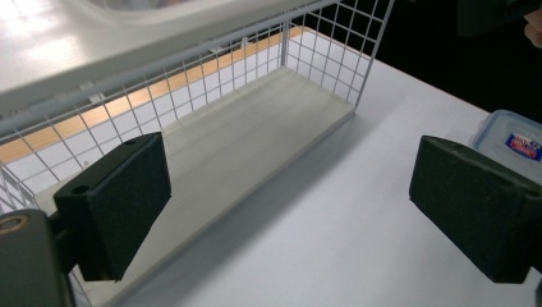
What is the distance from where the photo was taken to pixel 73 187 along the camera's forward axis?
2.53 inches

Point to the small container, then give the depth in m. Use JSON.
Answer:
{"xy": [515, 145], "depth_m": 0.329}

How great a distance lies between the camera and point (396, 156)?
0.38 meters

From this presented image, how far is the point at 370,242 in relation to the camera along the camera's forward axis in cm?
29.1

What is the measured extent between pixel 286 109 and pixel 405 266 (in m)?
0.25

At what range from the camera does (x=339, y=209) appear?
0.32m

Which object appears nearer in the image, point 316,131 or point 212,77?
point 316,131

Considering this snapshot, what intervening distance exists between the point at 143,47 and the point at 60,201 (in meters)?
0.10

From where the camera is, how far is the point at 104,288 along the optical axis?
23.4cm

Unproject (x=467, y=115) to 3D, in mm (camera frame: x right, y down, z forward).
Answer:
(317, -61, 445)

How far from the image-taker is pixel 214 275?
0.26 metres

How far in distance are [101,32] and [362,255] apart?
0.925 ft

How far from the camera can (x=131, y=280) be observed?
0.24 meters

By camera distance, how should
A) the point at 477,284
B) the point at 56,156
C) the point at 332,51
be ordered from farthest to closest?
1. the point at 332,51
2. the point at 56,156
3. the point at 477,284

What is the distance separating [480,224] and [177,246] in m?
0.25

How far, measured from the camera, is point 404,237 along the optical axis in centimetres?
29.7

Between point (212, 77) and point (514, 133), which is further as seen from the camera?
point (212, 77)

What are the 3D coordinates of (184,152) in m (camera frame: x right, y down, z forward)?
(-0.106, -0.001, 0.340)
